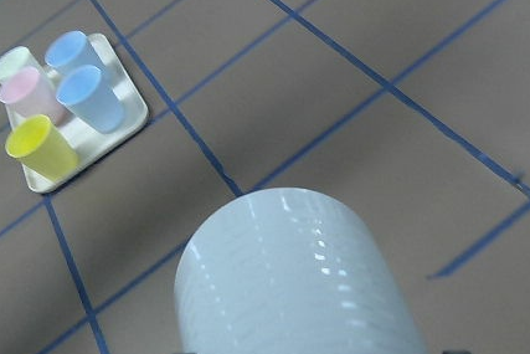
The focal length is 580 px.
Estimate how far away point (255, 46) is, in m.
0.90
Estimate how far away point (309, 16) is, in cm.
89.1
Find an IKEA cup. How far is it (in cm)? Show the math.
Location: (35, 143)
Endpoints: (19, 124), (60, 176)
Span in the image = √((60 − 19)² + (176 − 124)²) = 66 px
Physical span ≈ 9.8 cm
Distance from the camera = focal length × physical span ÷ span in the image = 580 × 9.8 ÷ 66 = 86.1 cm
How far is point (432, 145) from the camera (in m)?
0.67
